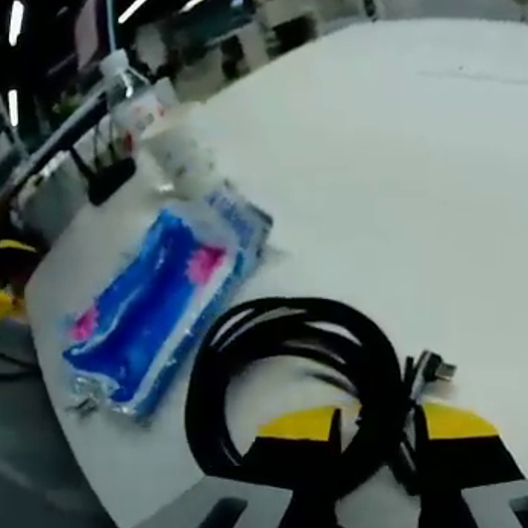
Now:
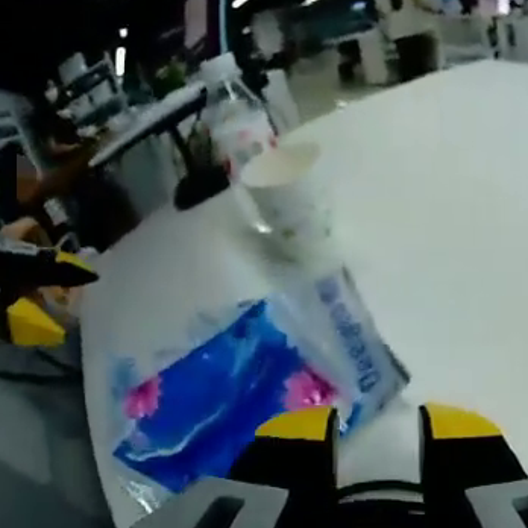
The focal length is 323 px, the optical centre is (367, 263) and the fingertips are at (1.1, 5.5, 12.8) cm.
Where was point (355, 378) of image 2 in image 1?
[237, 238]
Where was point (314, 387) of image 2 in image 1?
[209, 256]
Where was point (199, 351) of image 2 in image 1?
[123, 274]
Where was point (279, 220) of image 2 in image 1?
[172, 162]
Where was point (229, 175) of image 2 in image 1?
[132, 149]
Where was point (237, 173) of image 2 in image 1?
[138, 140]
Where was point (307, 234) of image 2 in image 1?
[195, 170]
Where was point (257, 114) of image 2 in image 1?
[148, 92]
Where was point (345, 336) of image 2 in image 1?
[228, 217]
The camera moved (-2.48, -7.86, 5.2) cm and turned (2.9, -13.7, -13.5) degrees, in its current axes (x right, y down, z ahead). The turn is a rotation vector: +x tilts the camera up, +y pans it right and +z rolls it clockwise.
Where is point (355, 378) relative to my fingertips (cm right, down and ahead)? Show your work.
Match in image 1: (237, 238)
Lens distortion: small
Corrected for the turn = (237, 238) rotated by (-2.9, 13.7, 13.5) degrees = (327, 236)
Shift in y = 236 - 378 = -142 px
Pixels from centre = 236 - 263 = -27 px
Depth = (focal length * move down - pixels from centre * move ahead) / shift = (323 * (-7.86) - (-27) * 5.2) / (-142) = (-2538.78 - (-140.4)) / (-142) = -2398.38 / (-142) = 16.9 cm
Right of the camera: about -0.6 cm
Down from the camera: about 6.3 cm
Offset = (right, down, depth) - fingertips = (-0.6, 6.3, 16.9) - (1.1, 5.5, 12.8) = (-1.7, 0.8, 4.1) cm
Would the fingertips close on that exact spot? no
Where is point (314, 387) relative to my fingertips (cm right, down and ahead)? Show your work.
Match in image 1: (209, 256)
Lens distortion: too large to triangulate
Depth: about 16.2 cm
Right of the camera: about -2.8 cm
Down from the camera: about 6.7 cm
Offset = (right, down, depth) - fingertips = (-2.8, 6.7, 16.2) - (1.1, 5.5, 12.8) = (-3.9, 1.2, 3.4) cm
Would the fingertips close on that exact spot? no
